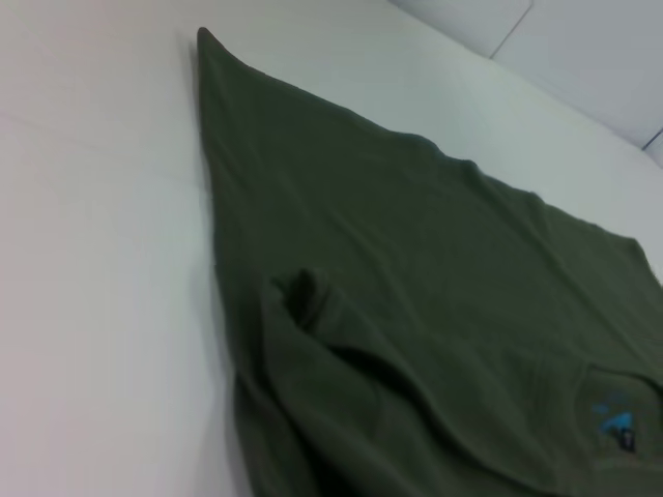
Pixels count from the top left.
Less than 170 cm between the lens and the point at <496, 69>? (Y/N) Y
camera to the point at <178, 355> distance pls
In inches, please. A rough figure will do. Close to 10 in.
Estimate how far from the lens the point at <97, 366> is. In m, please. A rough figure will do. Somewhere near 0.23 m.
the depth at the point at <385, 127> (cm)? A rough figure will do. About 53 cm.
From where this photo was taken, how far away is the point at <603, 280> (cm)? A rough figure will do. It's 56 cm away.
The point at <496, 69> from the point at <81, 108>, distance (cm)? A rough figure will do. Best guess: 72 cm.
